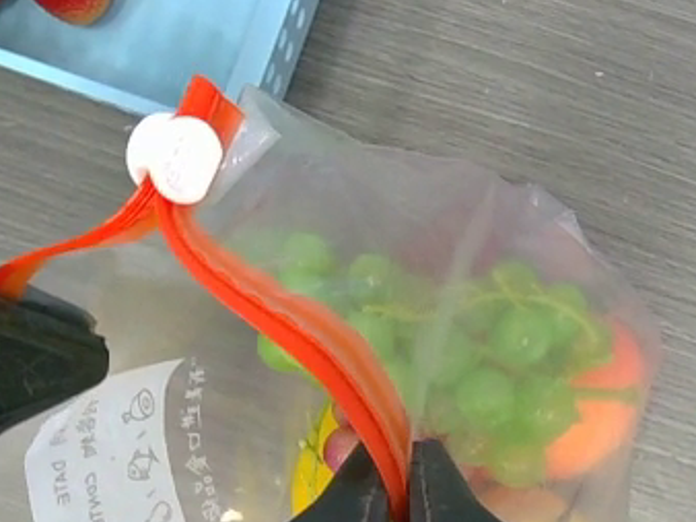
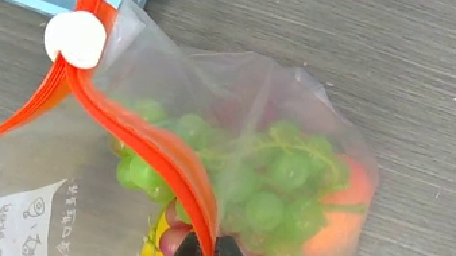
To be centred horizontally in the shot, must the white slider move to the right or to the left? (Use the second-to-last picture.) right
